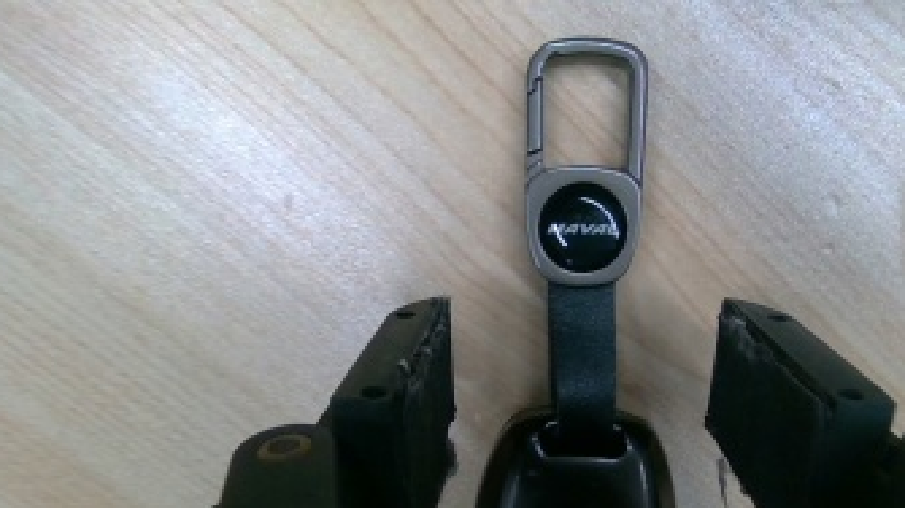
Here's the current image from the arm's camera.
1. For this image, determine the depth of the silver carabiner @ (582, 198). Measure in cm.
10.2 cm
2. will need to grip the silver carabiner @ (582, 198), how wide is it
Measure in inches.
0.8 in
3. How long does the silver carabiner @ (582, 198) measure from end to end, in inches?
1.7 in
